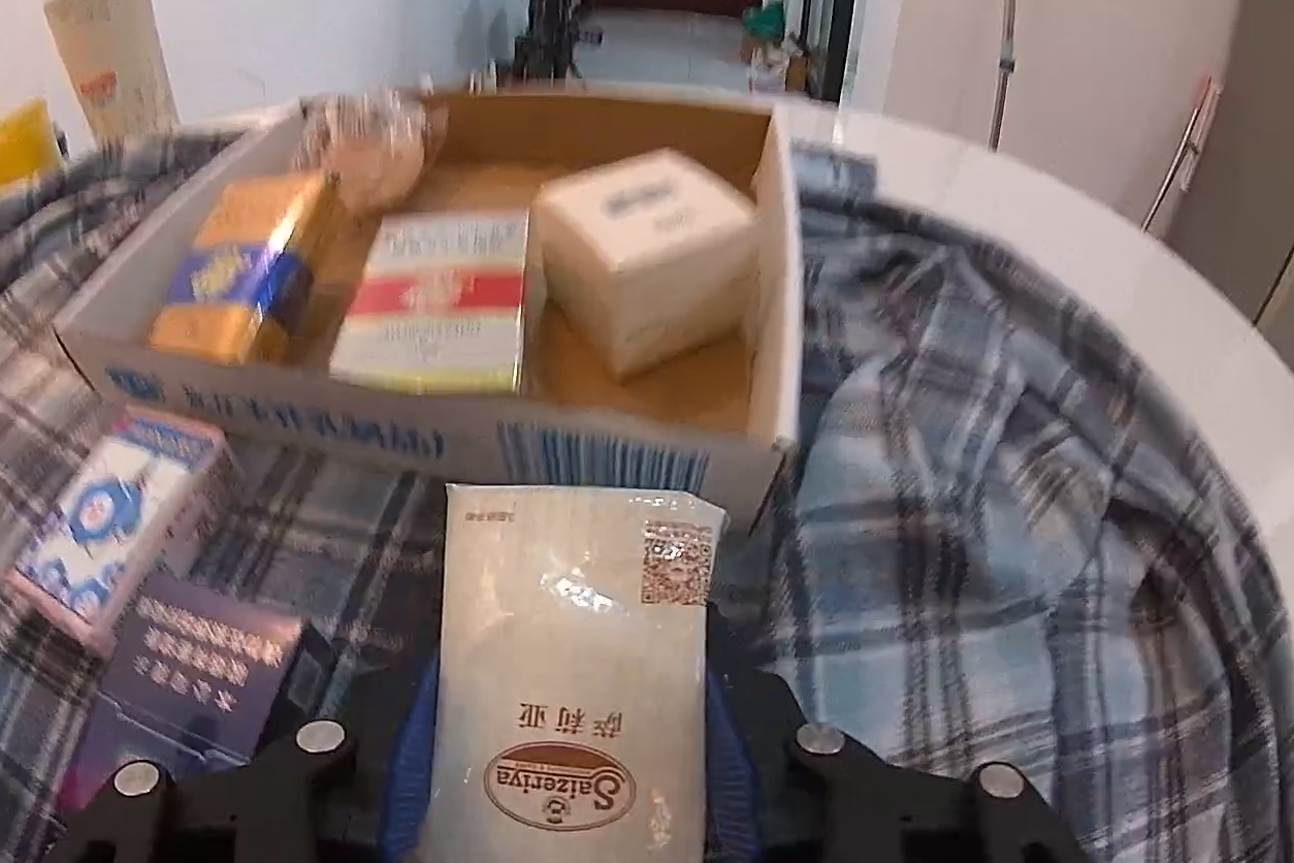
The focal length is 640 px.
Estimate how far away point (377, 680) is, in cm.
9.2
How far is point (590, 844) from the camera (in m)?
0.09
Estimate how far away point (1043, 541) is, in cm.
13.4
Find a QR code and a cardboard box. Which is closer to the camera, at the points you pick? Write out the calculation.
QR code: pixel (675, 549), depth ≈ 10.7 cm
Cardboard box: pixel (503, 139), depth ≈ 27.1 cm
Compare the depths: 10.7 < 27.1
Closer: QR code
